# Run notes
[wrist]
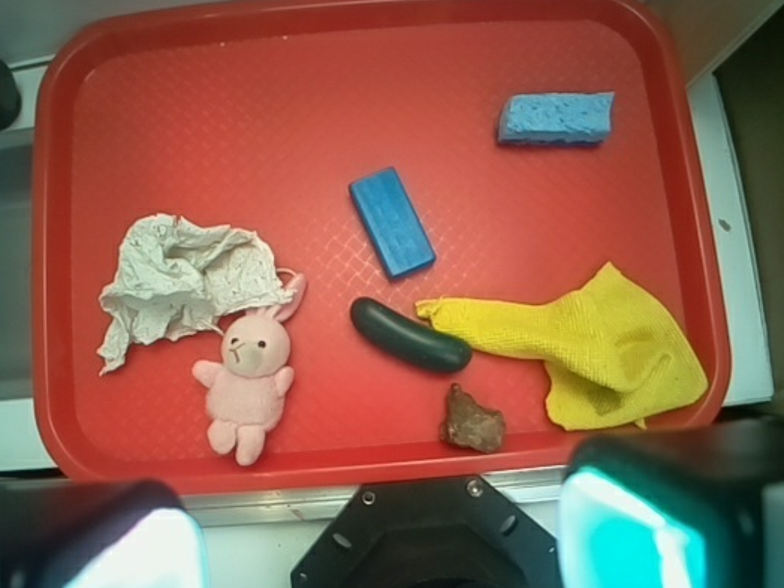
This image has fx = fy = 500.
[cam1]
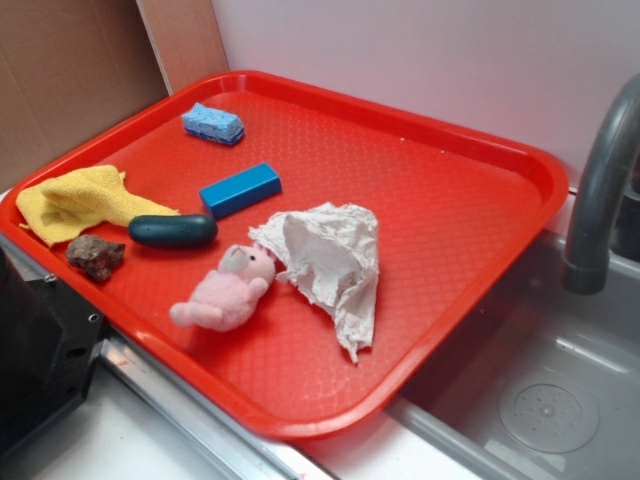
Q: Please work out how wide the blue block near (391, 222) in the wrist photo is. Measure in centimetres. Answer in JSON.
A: {"answer_cm": 3.1}
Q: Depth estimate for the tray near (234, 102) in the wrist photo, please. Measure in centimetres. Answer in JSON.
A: {"answer_cm": 30.2}
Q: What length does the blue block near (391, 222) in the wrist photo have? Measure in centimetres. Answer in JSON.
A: {"answer_cm": 6.0}
